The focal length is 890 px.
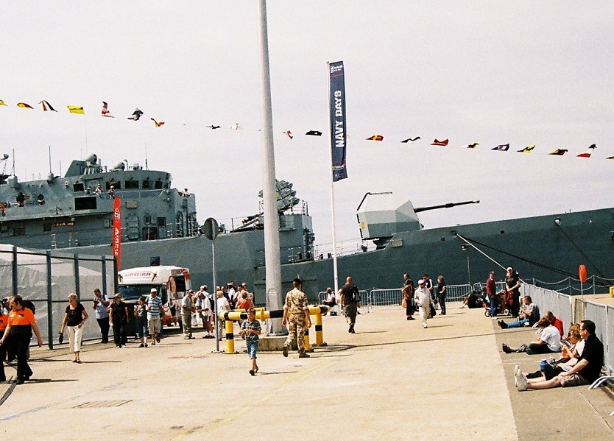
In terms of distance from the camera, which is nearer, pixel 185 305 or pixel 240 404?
pixel 240 404

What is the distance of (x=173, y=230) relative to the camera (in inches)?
1766

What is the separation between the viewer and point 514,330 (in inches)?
819

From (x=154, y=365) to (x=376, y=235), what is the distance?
24017 millimetres

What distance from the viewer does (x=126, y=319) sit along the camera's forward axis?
25278mm

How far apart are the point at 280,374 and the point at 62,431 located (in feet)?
16.4

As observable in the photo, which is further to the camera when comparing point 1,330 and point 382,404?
point 1,330

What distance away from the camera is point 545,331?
14.3 metres

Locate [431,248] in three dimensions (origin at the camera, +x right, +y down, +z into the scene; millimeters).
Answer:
(5262, 1181, 37452)

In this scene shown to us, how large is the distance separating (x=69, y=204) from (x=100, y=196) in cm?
155

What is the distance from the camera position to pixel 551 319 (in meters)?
14.5

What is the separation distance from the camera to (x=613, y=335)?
10825mm

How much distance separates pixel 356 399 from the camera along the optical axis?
36.3 ft

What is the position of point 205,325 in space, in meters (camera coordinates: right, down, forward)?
(-3.21, 3.29, 28.30)

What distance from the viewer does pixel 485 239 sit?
37.1 metres

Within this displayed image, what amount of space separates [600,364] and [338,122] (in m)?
21.8

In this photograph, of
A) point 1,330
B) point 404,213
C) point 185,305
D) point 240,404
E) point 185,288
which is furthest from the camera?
point 404,213

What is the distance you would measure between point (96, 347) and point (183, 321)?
13.8ft

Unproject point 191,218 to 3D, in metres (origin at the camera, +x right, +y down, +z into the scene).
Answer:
(-6.15, -0.12, 47.66)

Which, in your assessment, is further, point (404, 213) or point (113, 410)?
point (404, 213)

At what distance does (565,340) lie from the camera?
623 inches

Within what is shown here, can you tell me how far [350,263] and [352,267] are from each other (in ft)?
0.58

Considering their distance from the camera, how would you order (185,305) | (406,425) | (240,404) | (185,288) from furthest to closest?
(185,288)
(185,305)
(240,404)
(406,425)
